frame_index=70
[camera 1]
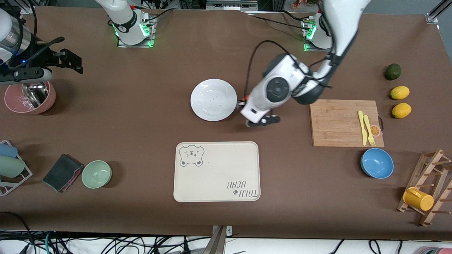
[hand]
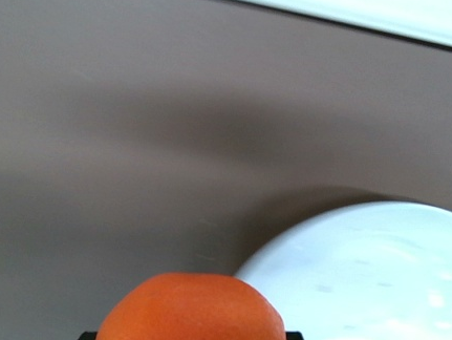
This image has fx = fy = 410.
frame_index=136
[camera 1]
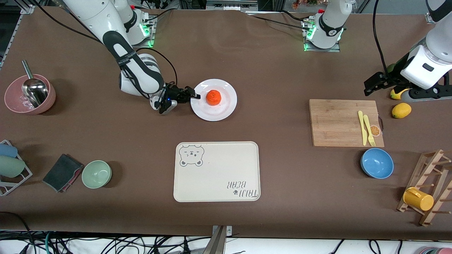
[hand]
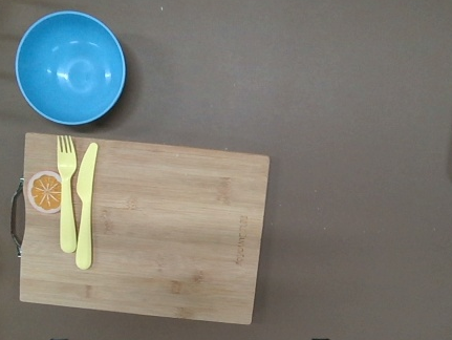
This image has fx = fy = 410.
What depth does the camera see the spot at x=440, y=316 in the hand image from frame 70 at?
324 mm or so.

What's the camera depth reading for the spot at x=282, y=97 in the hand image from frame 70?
Around 264 mm.

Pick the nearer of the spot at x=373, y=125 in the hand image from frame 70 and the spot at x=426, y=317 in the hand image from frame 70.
The spot at x=373, y=125 in the hand image from frame 70 is nearer the lens.

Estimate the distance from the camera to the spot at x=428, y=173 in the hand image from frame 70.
293 mm or so.

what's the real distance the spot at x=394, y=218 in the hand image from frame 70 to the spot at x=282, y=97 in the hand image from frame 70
The distance is about 118 mm.

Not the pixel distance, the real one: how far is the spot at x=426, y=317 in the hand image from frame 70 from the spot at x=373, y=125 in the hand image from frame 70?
I get 168 mm.

